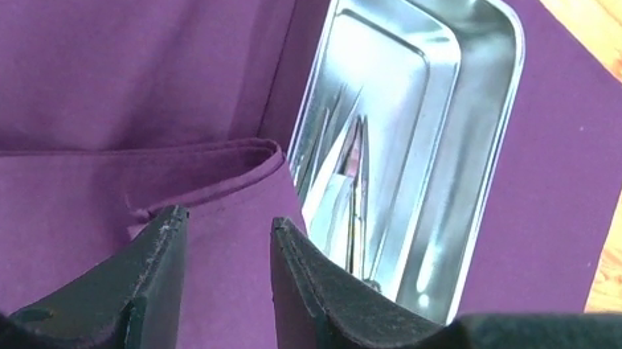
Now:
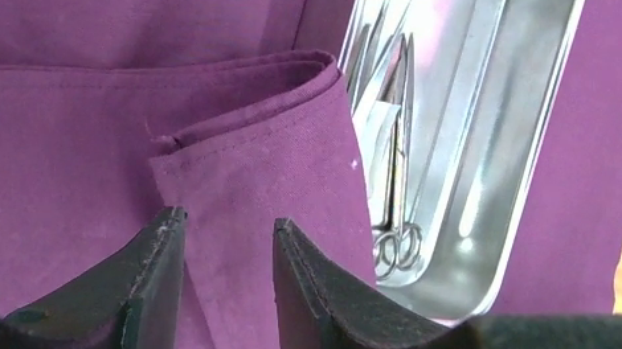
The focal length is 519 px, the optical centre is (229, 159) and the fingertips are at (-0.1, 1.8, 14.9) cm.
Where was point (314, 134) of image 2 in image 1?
[261, 210]
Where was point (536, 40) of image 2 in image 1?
[479, 121]
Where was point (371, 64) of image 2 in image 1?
[328, 142]
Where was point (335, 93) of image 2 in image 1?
[278, 177]
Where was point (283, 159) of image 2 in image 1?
[235, 229]
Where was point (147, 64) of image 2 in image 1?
[134, 145]
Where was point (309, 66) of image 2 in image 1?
[262, 152]
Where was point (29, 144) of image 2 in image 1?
[34, 214]
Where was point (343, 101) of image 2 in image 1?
[285, 183]
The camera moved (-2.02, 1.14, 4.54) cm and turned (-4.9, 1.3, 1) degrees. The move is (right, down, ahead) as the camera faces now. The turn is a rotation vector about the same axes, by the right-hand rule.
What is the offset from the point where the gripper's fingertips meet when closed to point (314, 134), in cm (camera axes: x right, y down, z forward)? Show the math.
In image 1: (261, 210)
Lens distortion: small
Corrected for the turn = (261, 210) rotated by (4.9, -1.3, -1) degrees = (250, 165)
Parallax in x = 250 - 314 = -64 px
Pixels from centre = 250 - 229 = 21 px
Depth = (focal length * move right - pixels from centre * move ahead) / parallax = (519 * (-2.02) - 21 * 4.54) / (-64) = (-1048.38 - 95.34) / (-64) = -1143.72 / (-64) = 17.9 cm
Right of the camera = (x - centre x) * depth / focal length = (314 - 229) * 17.9 / 519 = 2.9 cm
Down from the camera = (y - centre y) * depth / focal length = (134 - 159) * 17.9 / 519 = -0.9 cm
Offset = (right, down, depth) - fingertips = (2.9, -0.9, 17.9) - (-0.1, 1.8, 14.9) = (3.0, -2.7, 3.0) cm
Would the fingertips close on that exact spot? no
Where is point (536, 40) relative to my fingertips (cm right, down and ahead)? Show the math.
In image 1: (479, 121)
Lens distortion: small
Corrected for the turn = (479, 121) rotated by (4.9, -1.3, -1) degrees = (466, 72)
Parallax in x = 466 - 536 = -70 px
Pixels from centre = 466 - 229 = 237 px
Depth = (focal length * move right - pixels from centre * move ahead) / parallax = (519 * (-2.02) - 237 * 4.54) / (-70) = (-1048.38 - 1075.98) / (-70) = -2124.36 / (-70) = 30.3 cm
Right of the camera ~ 18.2 cm
Down from the camera ~ -7.1 cm
Offset = (right, down, depth) - fingertips = (18.2, -7.1, 30.3) - (-0.1, 1.8, 14.9) = (18.3, -8.9, 15.4) cm
Would the fingertips close on that exact spot? no
